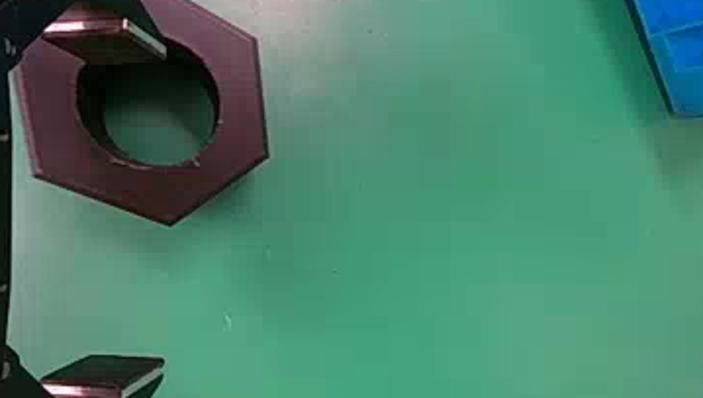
Compute the depth of the point at column 367, row 20 in camera coordinates. (in m) Roughly is fine. Answer: about 0.25 m
Camera-to-point at column 700, row 175 range? (in m) Roughly is fine. Answer: about 0.36 m
Find the distance between the point at column 533, row 175 and the camera. (in m) Roughly is fine. Answer: about 0.30 m
